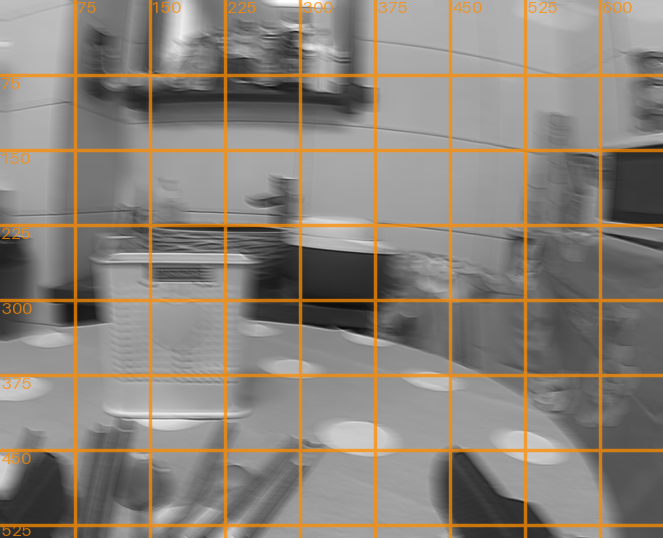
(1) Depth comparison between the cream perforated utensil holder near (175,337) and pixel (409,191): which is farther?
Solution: pixel (409,191)
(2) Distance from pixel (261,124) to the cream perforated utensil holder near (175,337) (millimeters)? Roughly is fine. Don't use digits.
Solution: one thousand one hundred twenty-two millimetres
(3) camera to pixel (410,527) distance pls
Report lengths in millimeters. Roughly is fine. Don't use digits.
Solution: two hundred seventy-nine millimetres
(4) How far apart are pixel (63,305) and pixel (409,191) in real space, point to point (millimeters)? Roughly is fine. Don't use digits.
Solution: one thousand sixty-seven millimetres
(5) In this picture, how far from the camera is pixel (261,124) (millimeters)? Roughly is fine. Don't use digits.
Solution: one thousand three hundred ninety-one millimetres
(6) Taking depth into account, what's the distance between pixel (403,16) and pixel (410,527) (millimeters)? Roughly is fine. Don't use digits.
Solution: one thousand four hundred ninety-one millimetres
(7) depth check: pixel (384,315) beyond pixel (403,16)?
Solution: nope
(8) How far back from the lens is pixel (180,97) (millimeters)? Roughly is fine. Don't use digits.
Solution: one thousand three hundred fifteen millimetres
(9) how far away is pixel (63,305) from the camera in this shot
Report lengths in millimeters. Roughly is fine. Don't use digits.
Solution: one thousand forty-one millimetres
